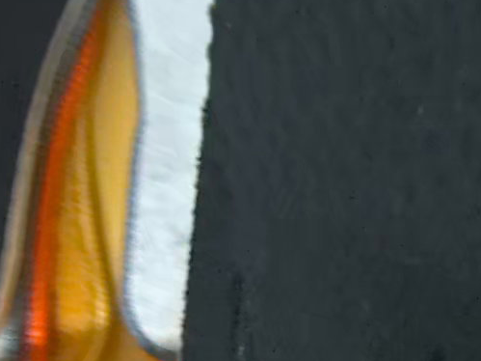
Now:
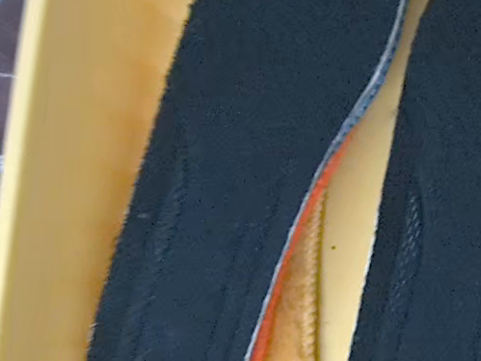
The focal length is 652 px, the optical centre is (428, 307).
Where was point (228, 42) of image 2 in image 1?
out of view
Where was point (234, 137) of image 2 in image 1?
out of view
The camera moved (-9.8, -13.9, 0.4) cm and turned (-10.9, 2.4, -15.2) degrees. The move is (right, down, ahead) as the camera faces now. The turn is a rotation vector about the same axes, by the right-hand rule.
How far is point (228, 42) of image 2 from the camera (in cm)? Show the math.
Same point in image 1: out of view, so can't triangulate
Depth by eye ≈ 25.5 cm
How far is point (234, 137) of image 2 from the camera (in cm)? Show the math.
Same point in image 1: out of view, so can't triangulate
Depth by eye ≈ 25.3 cm
